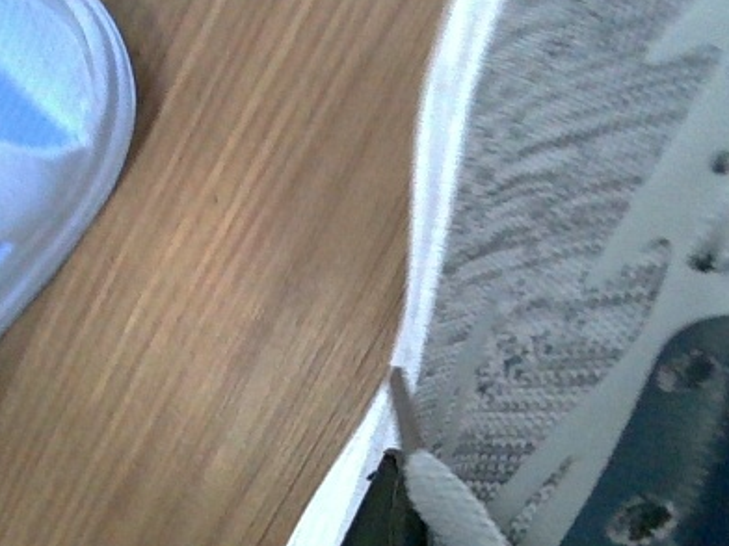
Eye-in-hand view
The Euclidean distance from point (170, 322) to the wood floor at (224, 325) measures 18 millimeters.
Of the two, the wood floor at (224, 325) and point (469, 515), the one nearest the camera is point (469, 515).
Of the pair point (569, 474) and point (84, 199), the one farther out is point (84, 199).
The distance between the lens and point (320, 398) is 227 millimeters.
